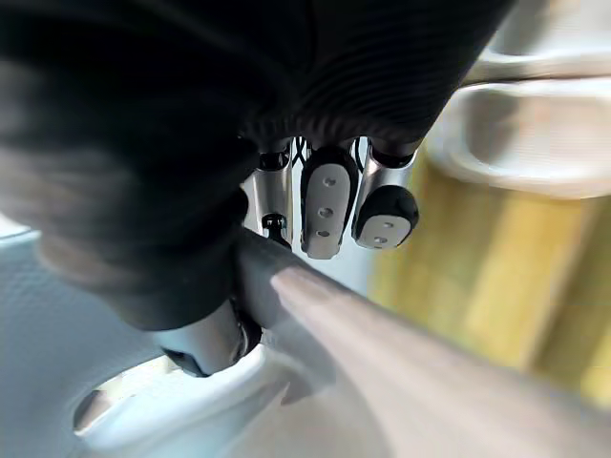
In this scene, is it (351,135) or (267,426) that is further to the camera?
(267,426)

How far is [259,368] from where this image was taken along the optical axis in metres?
0.107

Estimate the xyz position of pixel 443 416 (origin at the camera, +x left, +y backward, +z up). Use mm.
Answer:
(-27, -53, -33)

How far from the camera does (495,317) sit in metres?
0.331

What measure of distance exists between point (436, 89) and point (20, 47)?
0.071m

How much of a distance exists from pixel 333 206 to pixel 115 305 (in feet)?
0.248

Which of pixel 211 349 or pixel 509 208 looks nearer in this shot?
pixel 211 349

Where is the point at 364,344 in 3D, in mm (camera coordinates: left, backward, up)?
(-14, -62, -23)

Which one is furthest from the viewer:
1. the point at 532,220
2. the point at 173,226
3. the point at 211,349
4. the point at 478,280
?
the point at 478,280

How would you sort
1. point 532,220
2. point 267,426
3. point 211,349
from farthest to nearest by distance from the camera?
point 532,220 → point 267,426 → point 211,349

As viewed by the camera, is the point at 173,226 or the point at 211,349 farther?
the point at 211,349

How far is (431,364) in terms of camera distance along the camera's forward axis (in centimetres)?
5.7

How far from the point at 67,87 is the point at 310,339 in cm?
6.4

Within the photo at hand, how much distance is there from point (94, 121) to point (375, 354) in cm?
6.3

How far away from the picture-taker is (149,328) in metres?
0.066

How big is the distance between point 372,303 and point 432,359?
1.8 centimetres

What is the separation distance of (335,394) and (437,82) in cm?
7.6

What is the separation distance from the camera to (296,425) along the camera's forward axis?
95mm

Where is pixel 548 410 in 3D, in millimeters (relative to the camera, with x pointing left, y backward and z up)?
(-45, -50, -31)

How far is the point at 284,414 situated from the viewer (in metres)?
0.099

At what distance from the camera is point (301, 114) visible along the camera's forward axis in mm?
68

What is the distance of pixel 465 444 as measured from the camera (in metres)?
0.051

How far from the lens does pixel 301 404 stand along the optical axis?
88mm
